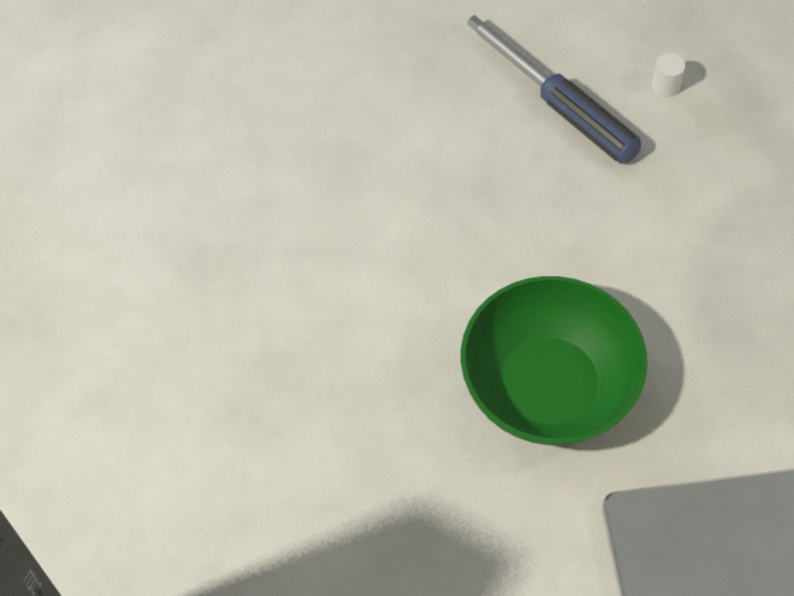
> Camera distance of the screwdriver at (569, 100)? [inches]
Around 38.2 inches.
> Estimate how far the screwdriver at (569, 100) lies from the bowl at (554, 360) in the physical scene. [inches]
Around 7.3 inches.
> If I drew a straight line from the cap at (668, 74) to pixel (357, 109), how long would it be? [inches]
Around 8.2 inches.
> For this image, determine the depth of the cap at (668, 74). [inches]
Around 38.4 inches.
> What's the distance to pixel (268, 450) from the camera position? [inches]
Around 34.5 inches.
